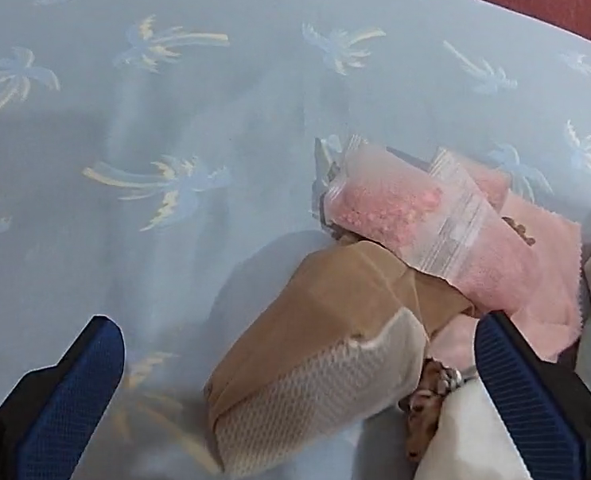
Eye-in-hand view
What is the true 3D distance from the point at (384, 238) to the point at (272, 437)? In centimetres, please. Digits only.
8.0
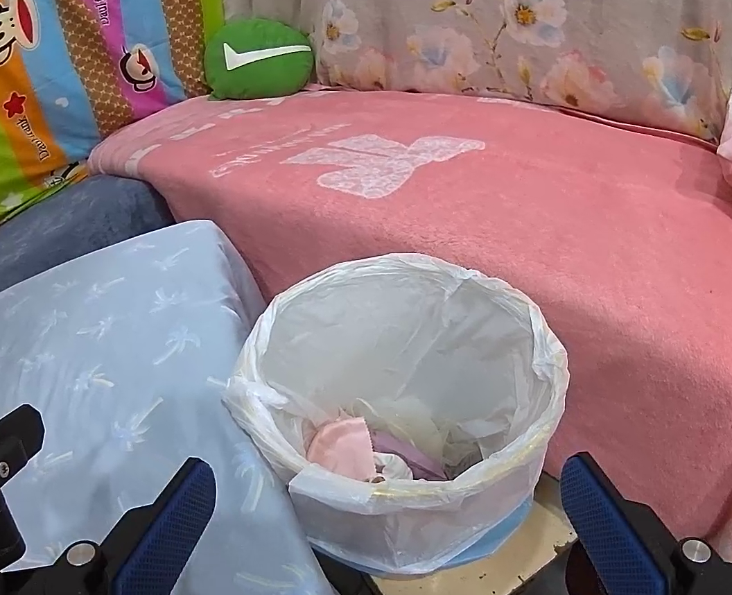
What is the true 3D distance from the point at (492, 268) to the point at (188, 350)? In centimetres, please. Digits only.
27.5
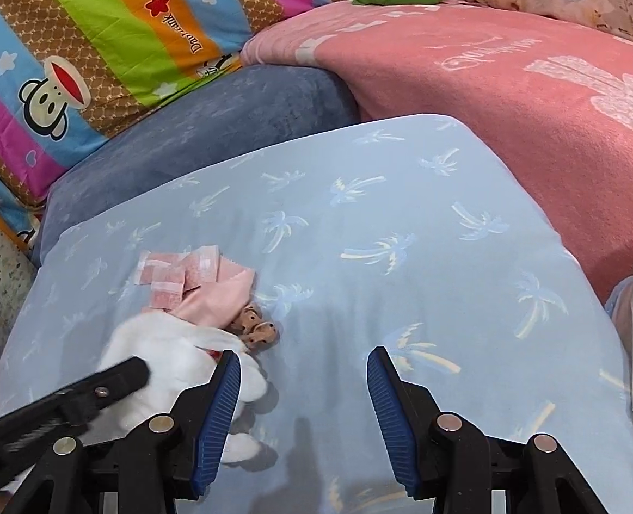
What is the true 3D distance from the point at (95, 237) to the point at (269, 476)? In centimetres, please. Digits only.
41.5
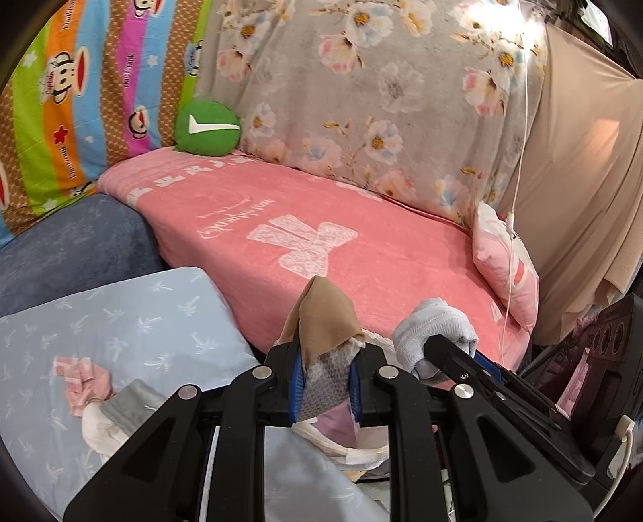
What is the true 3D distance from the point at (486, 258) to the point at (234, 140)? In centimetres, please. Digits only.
119.3
